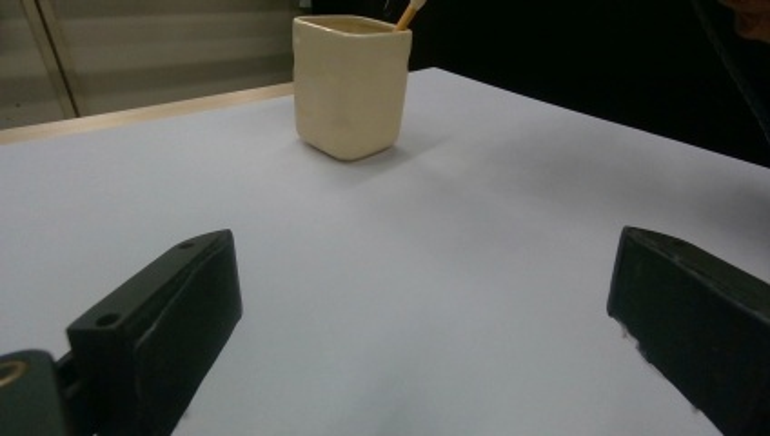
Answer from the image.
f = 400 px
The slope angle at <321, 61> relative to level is 87°.
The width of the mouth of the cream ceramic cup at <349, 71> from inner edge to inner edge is 83mm.
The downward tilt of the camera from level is 34°.
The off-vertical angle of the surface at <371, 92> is 2°.
